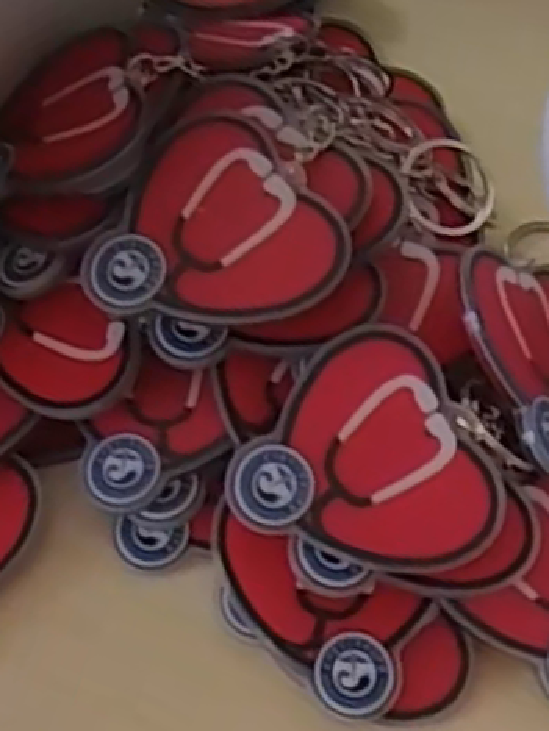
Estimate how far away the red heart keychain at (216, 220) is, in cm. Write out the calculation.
Edge pixels: (85, 254), (351, 254)
Actual size ≈ 5.9 cm
Size in the image = 351 - 85 = 266 px
Focal length ≈ 1080 px
Distance from the camera = focal length × actual size / size in the image = 1080 × 5.9 / 266 = 24.0 cm
